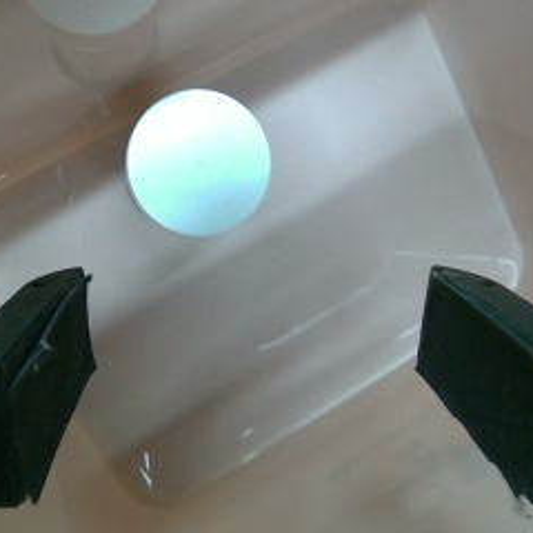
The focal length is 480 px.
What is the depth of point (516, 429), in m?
0.07
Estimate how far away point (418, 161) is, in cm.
20.4
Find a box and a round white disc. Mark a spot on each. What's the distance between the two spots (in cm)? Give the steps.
Box: at (360, 276), depth: about 20.5 cm
Round white disc: at (198, 163), depth: about 13.3 cm
Gap in the image plane: about 7.5 cm
Depth gap = 20.5 - 13.3 = 7.2 cm
Straight-line distance = sqrt(gap in the image plane^2 + depth gap^2) = sqrt(7.5^2 + 7.2^2) = 10.4 cm
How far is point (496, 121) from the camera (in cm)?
19.6
